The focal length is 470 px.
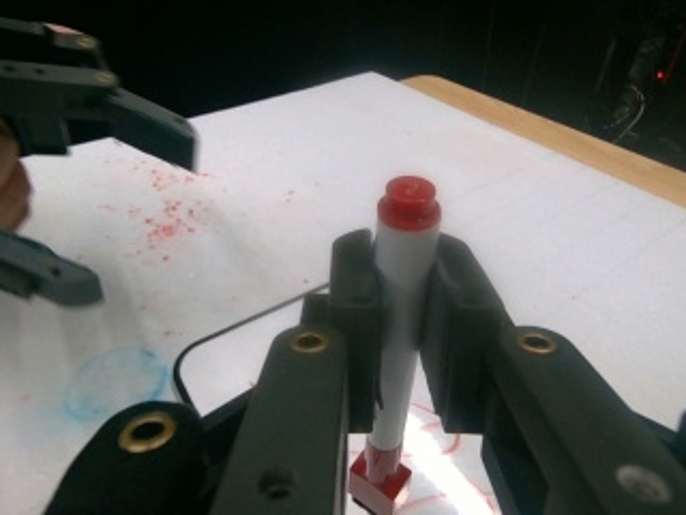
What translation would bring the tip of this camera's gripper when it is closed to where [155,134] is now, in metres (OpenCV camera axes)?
(-0.094, -0.061, 0.094)

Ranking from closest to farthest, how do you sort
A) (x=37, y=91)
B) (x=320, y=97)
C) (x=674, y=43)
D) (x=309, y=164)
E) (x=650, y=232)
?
(x=37, y=91)
(x=650, y=232)
(x=309, y=164)
(x=320, y=97)
(x=674, y=43)

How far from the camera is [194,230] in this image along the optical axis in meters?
0.334

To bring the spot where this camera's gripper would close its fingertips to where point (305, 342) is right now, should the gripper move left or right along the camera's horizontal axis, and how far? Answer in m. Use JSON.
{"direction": "left", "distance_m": 0.018}

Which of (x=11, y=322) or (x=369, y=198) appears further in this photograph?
(x=369, y=198)

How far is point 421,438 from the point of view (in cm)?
20.2

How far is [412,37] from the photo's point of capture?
115.5 centimetres

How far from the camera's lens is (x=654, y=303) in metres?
0.266

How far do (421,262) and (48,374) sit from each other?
0.233 m

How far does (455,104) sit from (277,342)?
0.528m

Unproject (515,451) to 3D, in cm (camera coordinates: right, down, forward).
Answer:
(2.6, 2.9, 6.8)

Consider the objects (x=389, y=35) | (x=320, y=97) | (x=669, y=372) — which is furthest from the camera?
(x=389, y=35)

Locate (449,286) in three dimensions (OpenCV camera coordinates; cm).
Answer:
(1.8, 0.5, 8.0)

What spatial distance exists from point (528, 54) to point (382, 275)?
146.1 cm

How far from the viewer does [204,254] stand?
1.025ft

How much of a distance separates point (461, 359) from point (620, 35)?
178.0 centimetres

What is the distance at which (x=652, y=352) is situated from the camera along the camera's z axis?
0.238 m

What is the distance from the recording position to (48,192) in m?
0.380

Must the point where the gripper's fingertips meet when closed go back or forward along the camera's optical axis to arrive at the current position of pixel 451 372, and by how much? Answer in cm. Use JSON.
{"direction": "back", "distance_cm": 3.5}

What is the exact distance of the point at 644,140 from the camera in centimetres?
164.2

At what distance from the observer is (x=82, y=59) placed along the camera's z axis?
20.4 centimetres

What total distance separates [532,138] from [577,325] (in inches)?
10.85

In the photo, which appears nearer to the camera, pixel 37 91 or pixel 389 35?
pixel 37 91

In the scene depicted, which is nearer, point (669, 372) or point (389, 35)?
point (669, 372)

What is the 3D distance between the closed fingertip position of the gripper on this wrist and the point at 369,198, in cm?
25.4

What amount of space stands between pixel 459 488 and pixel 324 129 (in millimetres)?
355

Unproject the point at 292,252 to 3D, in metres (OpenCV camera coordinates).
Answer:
(-0.033, -0.004, 0.313)
